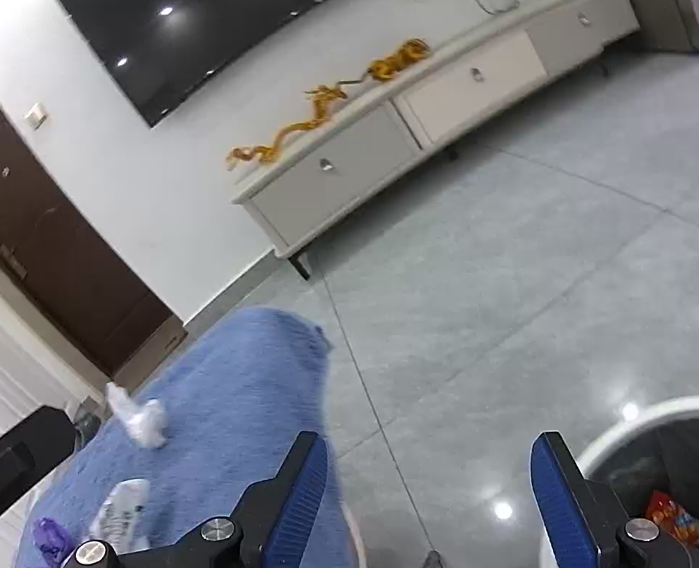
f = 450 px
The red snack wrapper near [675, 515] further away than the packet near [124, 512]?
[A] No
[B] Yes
B
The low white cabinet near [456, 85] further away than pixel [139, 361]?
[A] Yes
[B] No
B
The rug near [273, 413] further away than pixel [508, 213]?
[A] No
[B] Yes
A
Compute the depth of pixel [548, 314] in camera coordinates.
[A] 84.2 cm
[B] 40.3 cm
A
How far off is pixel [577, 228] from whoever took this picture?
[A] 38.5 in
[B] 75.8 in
A
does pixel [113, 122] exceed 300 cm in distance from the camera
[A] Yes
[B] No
B
